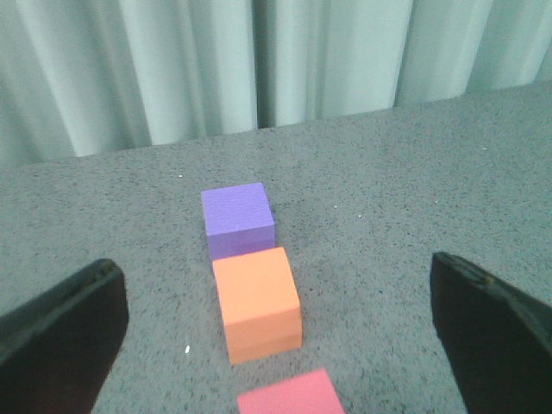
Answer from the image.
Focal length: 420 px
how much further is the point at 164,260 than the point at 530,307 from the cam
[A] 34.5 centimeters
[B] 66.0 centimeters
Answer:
[A]
